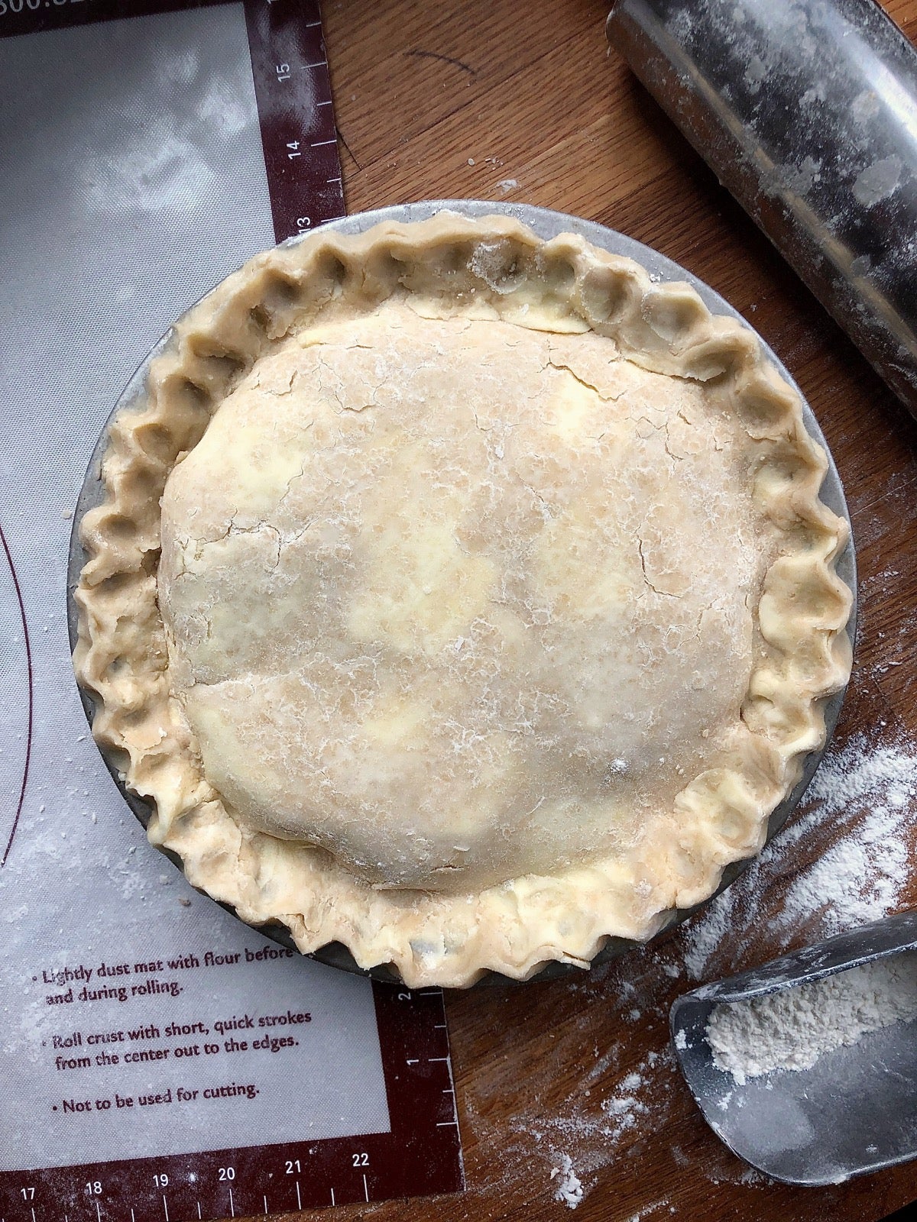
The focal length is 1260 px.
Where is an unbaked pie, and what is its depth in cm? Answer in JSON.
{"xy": [460, 599], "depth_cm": 40.9}
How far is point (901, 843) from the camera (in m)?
0.491
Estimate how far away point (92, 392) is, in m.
0.508
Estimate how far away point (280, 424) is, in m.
0.413
